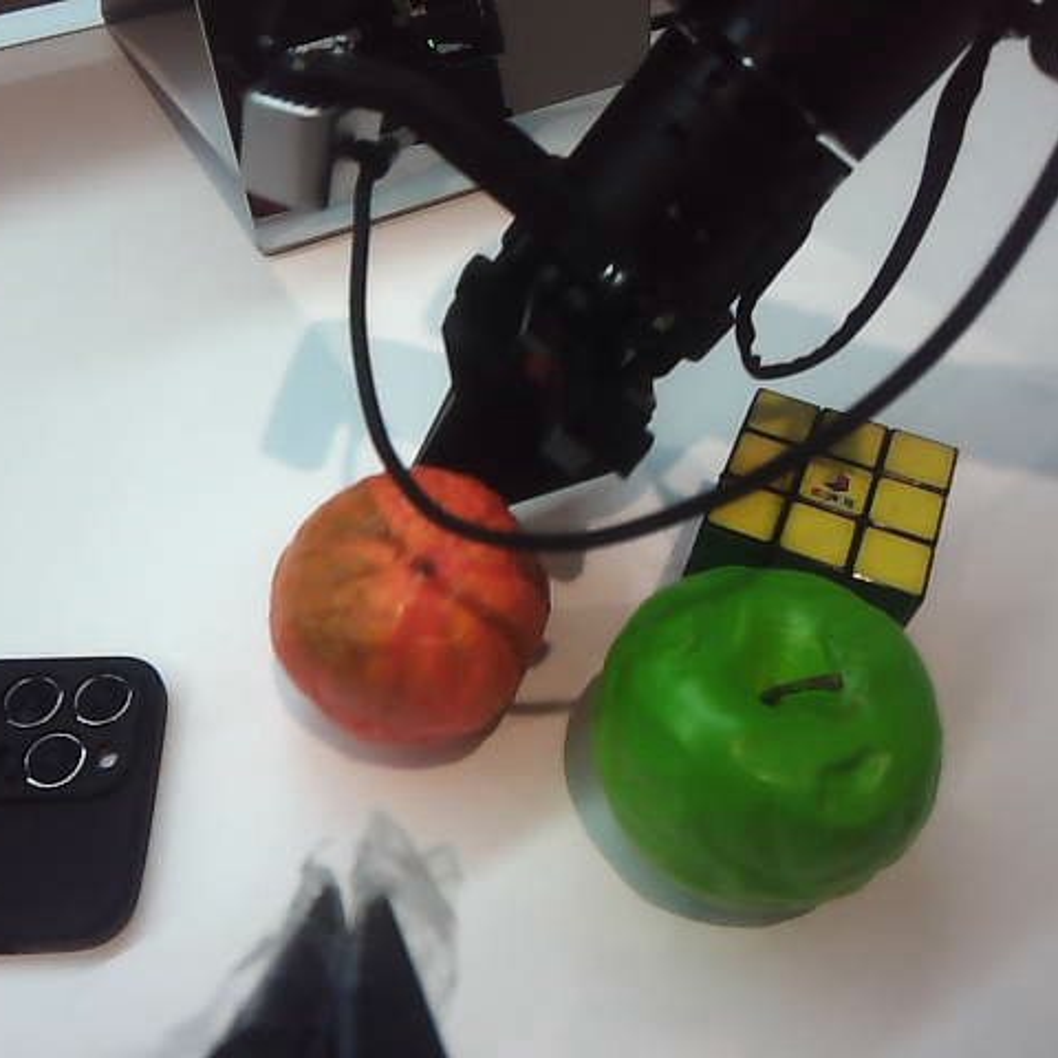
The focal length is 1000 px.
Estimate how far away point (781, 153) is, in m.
0.226
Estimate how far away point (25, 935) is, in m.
0.247
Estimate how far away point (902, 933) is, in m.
0.256
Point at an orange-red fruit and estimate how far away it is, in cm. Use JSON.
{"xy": [406, 622], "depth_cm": 24.3}
